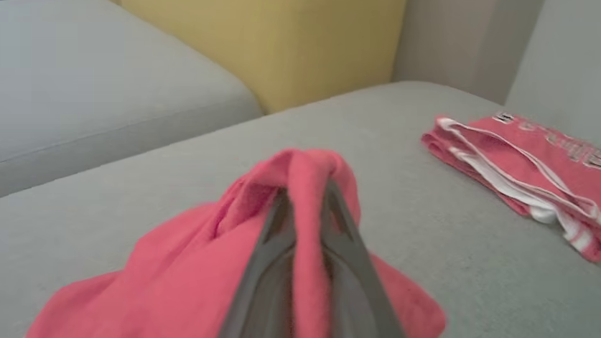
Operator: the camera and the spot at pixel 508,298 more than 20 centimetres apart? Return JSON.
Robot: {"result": true}
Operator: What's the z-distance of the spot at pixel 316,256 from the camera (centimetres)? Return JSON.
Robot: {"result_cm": 7.7}
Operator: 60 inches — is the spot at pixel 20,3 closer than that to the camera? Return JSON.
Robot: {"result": true}
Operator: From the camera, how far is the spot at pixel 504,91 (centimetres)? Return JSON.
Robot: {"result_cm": 80.5}
